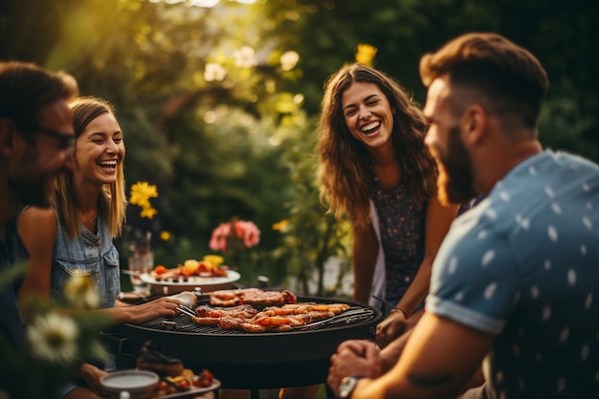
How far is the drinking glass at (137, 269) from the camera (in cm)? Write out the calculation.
Endpoints: (143, 249), (143, 294)
True span ~ 31.7 cm
Span in pixels = 294 - 249 = 45 px
Focal length ~ 670 px
Depth = focal length * true span / span in pixels = 670 * 31.7 / 45 = 472.0 cm
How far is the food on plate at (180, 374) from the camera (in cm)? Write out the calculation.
Endpoints: (140, 350), (214, 388)
True span ~ 30.2 cm
Span in pixels = sqrt((214 - 140)**2 + (388 - 350)**2) = 83 px
Depth = focal length * true span / span in pixels = 670 * 30.2 / 83 = 243.8 cm
